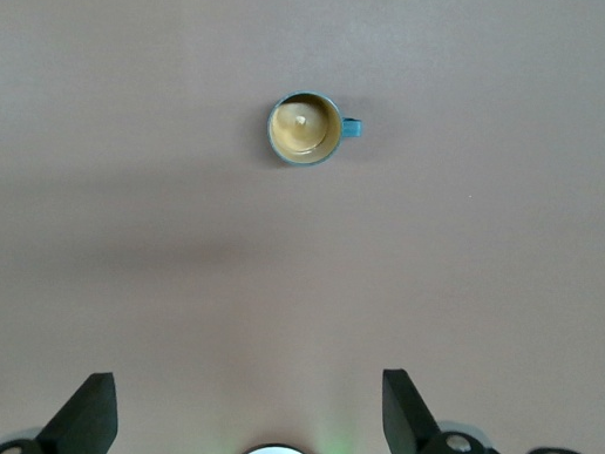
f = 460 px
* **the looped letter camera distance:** Not in this picture.
* **cup position in the image:** (306, 129)
* **dist pixel (168, 89) to pixel (237, 341):** 14.4 inches.
